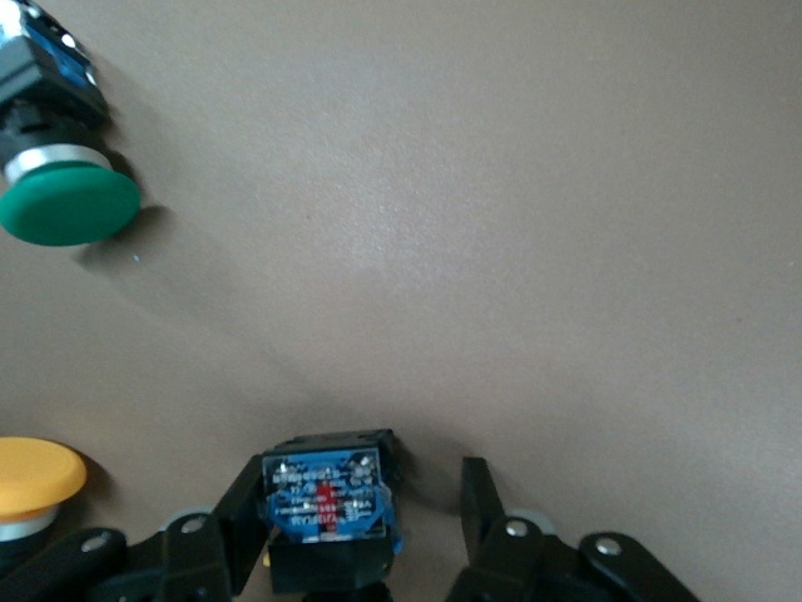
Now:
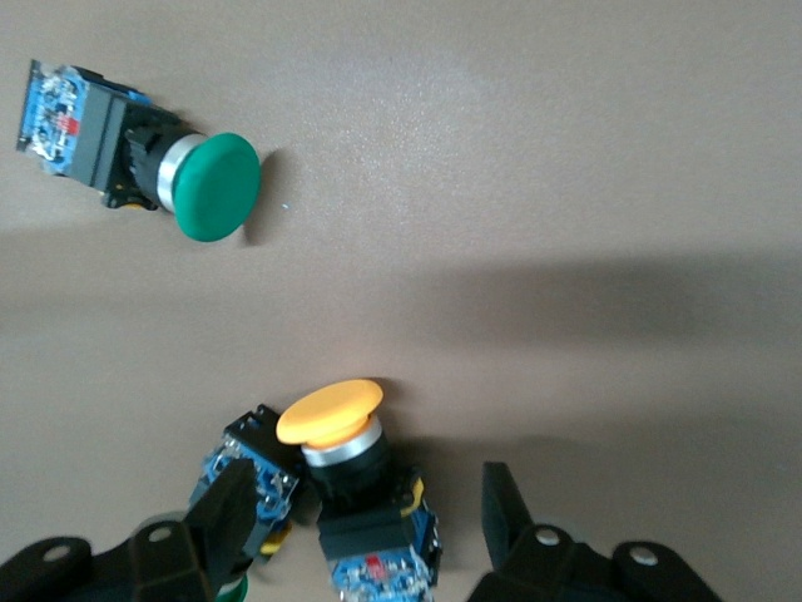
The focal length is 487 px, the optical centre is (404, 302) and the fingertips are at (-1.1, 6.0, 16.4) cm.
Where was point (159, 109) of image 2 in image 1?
[87, 98]
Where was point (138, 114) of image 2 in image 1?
[51, 92]
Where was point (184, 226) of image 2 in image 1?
[3, 218]
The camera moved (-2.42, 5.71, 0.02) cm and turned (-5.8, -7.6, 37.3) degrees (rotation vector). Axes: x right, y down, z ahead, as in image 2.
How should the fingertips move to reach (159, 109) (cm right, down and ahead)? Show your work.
Same point in image 1: (87, 98)
Lens distortion: small
With the camera's turn undone = (87, 98) rotated by (5.8, 7.6, -37.3) degrees = (95, 266)
Disparity in y = 266 - 109 = 157 px
Pixels from centre = 266 - 302 = -36 px
Depth = (focal length · move down - pixels from centre · move ahead) / disparity = (487 · 5.71 - (-36) · 0.02) / 157 = (2780.77 - (-0.72)) / 157 = 2781.49 / 157 = 17.7 cm
Right of the camera = (x - centre x) · depth / focal length = (159 - 404) · 17.7 / 487 = -8.9 cm
Down from the camera = (y - centre y) · depth / focal length = (109 - 302) · 17.7 / 487 = -7.0 cm
Offset = (right, down, depth) - fingertips = (-8.9, -7.0, 17.7) - (-1.1, 6.0, 16.4) = (-7.8, -13.0, 1.3) cm
Is that point where the fingertips would close? no
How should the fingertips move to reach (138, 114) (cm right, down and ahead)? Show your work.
Same point in image 1: (51, 92)
Lens distortion: small
With the camera's turn undone = (51, 92) rotated by (5.8, 7.6, -37.3) degrees = (68, 282)
Disparity in y = 282 - 114 = 168 px
Pixels from centre = 282 - 302 = -20 px
Depth = (focal length · move down - pixels from centre · move ahead) / disparity = (487 · 5.71 - (-20) · 0.02) / 168 = (2780.77 - (-0.4)) / 168 = 2781.17 / 168 = 16.6 cm
Right of the camera ≈ -9.2 cm
Down from the camera ≈ -6.5 cm
Offset = (right, down, depth) - fingertips = (-9.2, -6.5, 16.6) - (-1.1, 6.0, 16.4) = (-8.1, -12.5, 0.2) cm
Is that point where the fingertips would close? no
